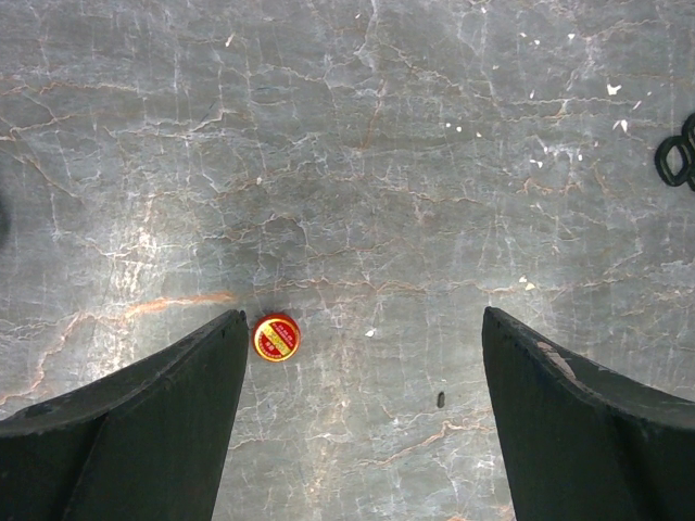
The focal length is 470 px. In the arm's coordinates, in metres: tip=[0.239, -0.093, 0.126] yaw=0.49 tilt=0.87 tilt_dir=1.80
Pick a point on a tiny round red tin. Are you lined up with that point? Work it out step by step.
Tiny round red tin: pixel (276, 333)
Where the gripper would land if it went straight down: (302, 284)
Gap right in the image: about -0.015 m
Gap up in the image: about -0.025 m
Image right, in the arm's axes = (cos(yaw), sin(yaw)) = (cos(0.49), sin(0.49)) = (0.882, 0.471)
Image up, in the arm's axes = (-sin(yaw), cos(yaw)) = (-0.471, 0.882)
Move = gap right * image right + gap up * image up = -0.015 * (0.882, 0.471) + (-0.025) * (-0.471, 0.882) = (-0.001, -0.029) m
Goal = tip + move = (0.239, -0.093) + (-0.001, -0.029) = (0.238, -0.122) m
Length of the move = sqrt((-0.001)^2 + (-0.029)^2) = 0.029 m
Lined up (within 0.02 m)? 0.029 >= 0.02, so no
